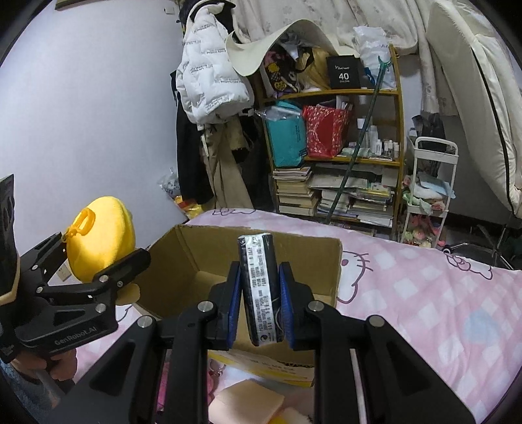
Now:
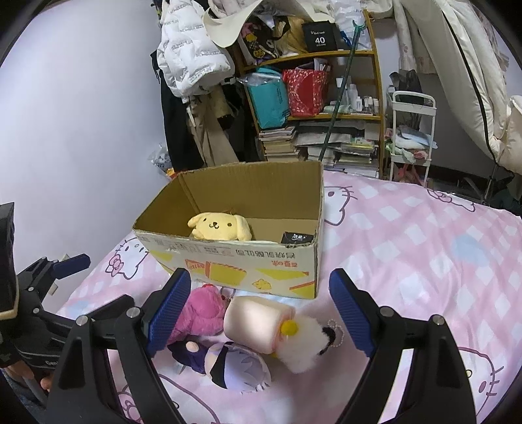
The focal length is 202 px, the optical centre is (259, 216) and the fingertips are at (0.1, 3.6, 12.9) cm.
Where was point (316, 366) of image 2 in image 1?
out of view
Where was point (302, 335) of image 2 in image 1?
out of view
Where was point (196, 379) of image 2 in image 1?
out of view
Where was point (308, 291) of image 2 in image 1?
[303, 384]
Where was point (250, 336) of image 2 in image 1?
out of view
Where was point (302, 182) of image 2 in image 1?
[316, 259]
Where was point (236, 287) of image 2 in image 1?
[227, 364]
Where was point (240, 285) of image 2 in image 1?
[232, 365]
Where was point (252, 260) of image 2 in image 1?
[245, 360]
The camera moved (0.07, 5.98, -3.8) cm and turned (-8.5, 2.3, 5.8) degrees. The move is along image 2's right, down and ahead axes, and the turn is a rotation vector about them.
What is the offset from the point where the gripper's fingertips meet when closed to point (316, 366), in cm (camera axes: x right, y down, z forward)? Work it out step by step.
Match in image 1: out of view, so can't triangulate
Estimated depth: about 16.8 cm
Right of the camera: about 6.2 cm
Down from the camera: about 16.3 cm
From the fingertips = (right, down, depth) - fingertips = (6.2, 16.3, 16.8) - (0.1, 3.6, 12.9) = (6.1, 12.7, 3.9) cm
If I closed now, would that point be between the fingertips? no
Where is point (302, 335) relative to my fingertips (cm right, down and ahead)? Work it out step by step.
Match in image 1: out of view, so can't triangulate
Estimated depth: about 16.0 cm
Right of the camera: about 4.0 cm
Down from the camera: about 11.0 cm
From the fingertips = (right, down, depth) - fingertips = (4.0, 11.0, 16.0) - (0.1, 3.6, 12.9) = (3.9, 7.4, 3.1) cm
If I closed now, would that point be between the fingertips? no
